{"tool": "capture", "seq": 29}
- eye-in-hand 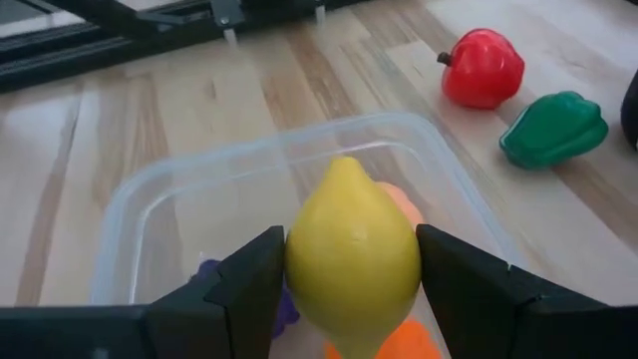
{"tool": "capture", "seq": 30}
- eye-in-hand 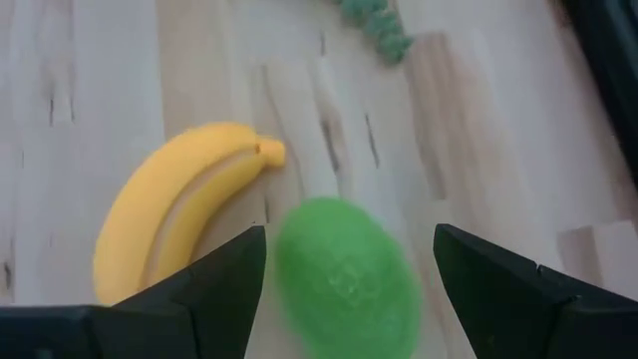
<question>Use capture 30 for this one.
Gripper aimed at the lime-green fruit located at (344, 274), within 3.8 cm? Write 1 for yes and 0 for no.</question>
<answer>1</answer>
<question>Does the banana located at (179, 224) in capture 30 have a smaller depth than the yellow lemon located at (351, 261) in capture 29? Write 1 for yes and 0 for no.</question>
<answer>0</answer>
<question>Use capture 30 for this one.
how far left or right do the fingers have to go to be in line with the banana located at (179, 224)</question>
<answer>6.5 cm to the left</answer>
